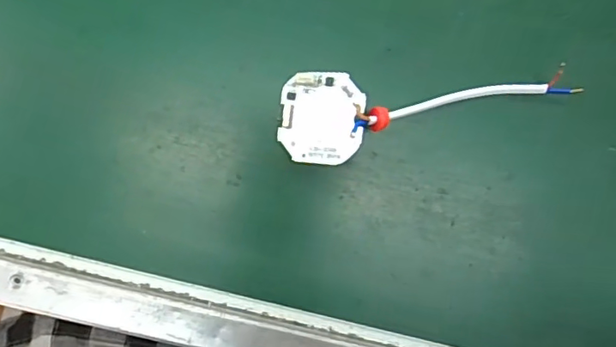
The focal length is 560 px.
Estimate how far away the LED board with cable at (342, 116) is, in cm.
29.9
